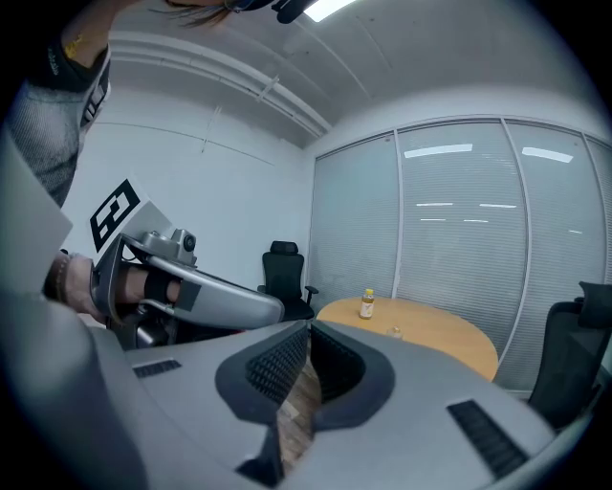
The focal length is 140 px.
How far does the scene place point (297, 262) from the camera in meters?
1.826

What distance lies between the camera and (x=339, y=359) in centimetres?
6.6

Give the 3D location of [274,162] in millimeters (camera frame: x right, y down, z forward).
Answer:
(-428, -1126, 1718)

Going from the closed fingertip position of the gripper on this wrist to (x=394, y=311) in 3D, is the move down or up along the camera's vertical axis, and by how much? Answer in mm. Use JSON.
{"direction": "down", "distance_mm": 380}

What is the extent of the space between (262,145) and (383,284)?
2.120 m

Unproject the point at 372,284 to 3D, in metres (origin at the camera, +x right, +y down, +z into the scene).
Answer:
(0.629, 0.358, 1.309)

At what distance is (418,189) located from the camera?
1.017m

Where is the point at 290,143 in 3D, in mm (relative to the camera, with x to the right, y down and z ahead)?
(-252, -1532, 1839)

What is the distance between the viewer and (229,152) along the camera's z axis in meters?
1.353

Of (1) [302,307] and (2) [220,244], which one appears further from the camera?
(1) [302,307]

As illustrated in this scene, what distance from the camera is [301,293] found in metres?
1.799

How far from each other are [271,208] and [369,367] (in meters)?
1.838

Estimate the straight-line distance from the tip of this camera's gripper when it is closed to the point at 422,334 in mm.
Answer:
827

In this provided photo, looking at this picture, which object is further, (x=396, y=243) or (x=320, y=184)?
(x=320, y=184)

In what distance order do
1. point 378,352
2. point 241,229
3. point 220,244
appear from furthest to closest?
point 241,229 → point 220,244 → point 378,352

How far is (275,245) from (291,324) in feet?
5.602

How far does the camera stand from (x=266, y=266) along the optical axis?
1.671m

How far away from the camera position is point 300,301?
1.698 m

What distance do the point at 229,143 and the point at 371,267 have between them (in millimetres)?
2060

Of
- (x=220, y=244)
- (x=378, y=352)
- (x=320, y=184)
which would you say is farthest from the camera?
(x=320, y=184)

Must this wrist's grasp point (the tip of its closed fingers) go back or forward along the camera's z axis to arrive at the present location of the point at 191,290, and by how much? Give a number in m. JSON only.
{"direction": "back", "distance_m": 0.028}

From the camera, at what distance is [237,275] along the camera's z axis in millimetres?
1522

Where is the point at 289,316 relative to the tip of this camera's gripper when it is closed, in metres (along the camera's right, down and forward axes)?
(-0.174, 0.629, 1.246)

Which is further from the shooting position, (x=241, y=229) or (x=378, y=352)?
(x=241, y=229)

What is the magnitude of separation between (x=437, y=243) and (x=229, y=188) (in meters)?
2.039

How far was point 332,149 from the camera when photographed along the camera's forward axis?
1.621 meters

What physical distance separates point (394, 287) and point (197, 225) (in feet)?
6.434
